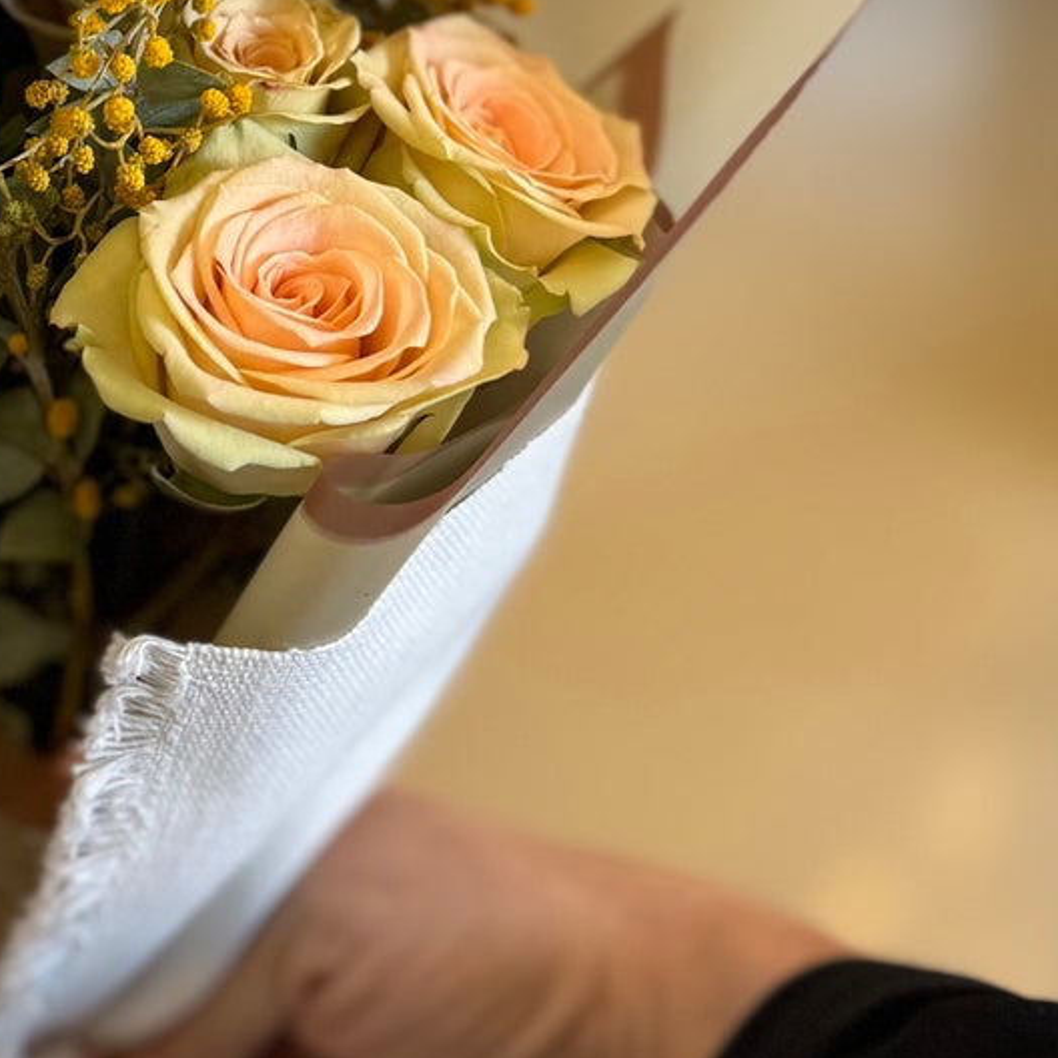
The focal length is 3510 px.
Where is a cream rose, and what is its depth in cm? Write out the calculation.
Pixel: (291, 321)
Opposite edges: (59, 321), (525, 317)
Size in the image = √((525 − 59)² + (321 − 317)²) = 466 px
Physical size ≈ 5.4 cm
Distance from the camera = focal length × physical size ÷ size in the image = 3510 × 5.4 ÷ 466 = 40.7 cm
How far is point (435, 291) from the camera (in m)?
0.408
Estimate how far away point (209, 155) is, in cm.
42.0
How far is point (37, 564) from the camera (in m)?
0.488
